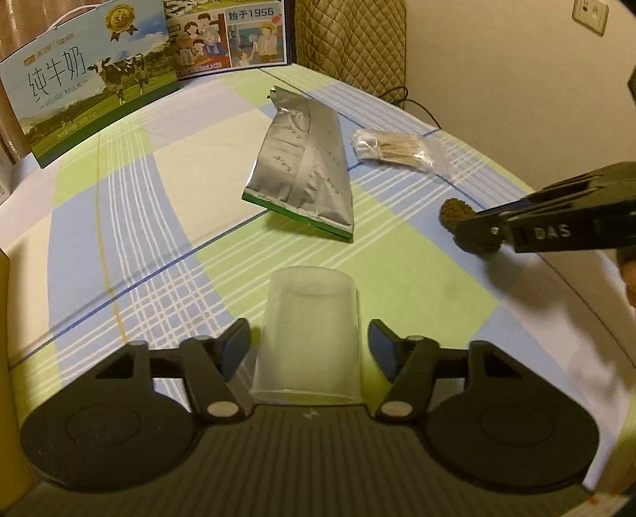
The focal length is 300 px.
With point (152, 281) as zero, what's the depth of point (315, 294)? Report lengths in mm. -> roughly -45 mm
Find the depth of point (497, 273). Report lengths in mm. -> roughly 191 mm
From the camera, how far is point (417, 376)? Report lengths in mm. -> roughly 73 mm
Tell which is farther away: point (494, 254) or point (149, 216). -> point (149, 216)
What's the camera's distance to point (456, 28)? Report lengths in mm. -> roughly 544 mm
